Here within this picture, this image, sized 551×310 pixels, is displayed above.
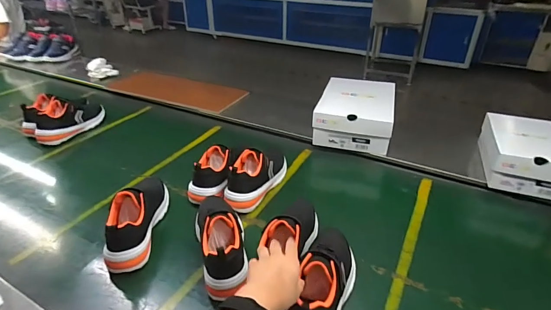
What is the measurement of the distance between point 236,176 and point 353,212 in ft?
1.707

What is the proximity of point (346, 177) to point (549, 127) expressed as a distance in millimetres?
579

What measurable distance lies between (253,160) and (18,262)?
0.536 metres

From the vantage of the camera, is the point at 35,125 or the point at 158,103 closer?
the point at 35,125

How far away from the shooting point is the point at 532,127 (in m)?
0.926

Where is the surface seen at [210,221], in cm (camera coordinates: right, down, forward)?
(-12.1, 12.4, 62.7)

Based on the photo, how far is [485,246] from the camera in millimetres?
843

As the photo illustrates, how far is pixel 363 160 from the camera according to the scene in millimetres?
1067

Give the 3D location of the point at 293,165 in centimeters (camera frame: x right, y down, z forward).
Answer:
(5.5, 3.0, 100.2)

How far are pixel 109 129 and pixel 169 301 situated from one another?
814mm

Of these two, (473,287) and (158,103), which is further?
(158,103)

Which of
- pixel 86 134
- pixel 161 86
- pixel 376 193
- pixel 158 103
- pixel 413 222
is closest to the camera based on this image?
pixel 413 222

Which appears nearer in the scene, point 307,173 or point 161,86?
point 307,173

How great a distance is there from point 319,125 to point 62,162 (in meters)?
0.854

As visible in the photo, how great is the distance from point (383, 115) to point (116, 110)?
3.212ft

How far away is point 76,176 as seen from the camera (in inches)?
44.24

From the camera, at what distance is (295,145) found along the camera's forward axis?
42.01 inches

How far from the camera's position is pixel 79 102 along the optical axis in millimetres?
1295

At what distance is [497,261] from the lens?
2.682 feet

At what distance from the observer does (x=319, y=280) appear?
0.551 meters

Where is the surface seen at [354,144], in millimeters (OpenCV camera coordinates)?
(237, -32, 999)

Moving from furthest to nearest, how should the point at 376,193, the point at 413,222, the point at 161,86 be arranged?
the point at 161,86 → the point at 376,193 → the point at 413,222

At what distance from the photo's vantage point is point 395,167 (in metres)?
0.977
